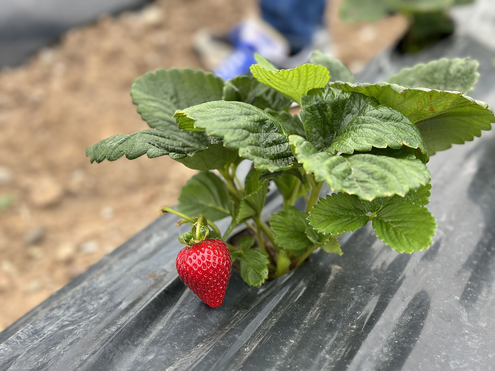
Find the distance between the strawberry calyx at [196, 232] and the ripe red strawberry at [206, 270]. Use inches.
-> 0.9 in.
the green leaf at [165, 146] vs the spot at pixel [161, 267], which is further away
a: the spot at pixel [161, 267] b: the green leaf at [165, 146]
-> a: the spot at pixel [161, 267]
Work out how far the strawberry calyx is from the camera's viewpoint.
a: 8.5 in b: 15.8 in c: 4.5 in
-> b: 15.8 in
